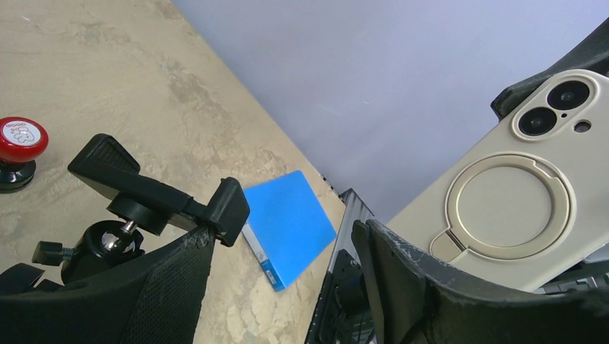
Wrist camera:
1. Going sideways from the left border of the picture to the red knob @ column 24, row 136, would the path cross the phone @ column 508, row 218's horizontal position?
No.
2. The phone @ column 508, row 218 never gets reached by a sideways scan starting at the image centre if the scan goes which way, right or left?
Left.
3. With the camera turning leftward, would whatever is at the centre of the current view leave the shot later or earlier than the red knob @ column 24, row 136?
Earlier.
4. With a gradient filter shading the upper part of the frame, which of the phone @ column 508, row 218 or the red knob @ column 24, row 136 receives heavier shading?
The red knob.
5. If an editor dragged the two together until they overlapped, respecting occlusion by depth, which of the phone @ column 508, row 218 or the red knob @ column 24, row 136 would get covered?
The red knob.
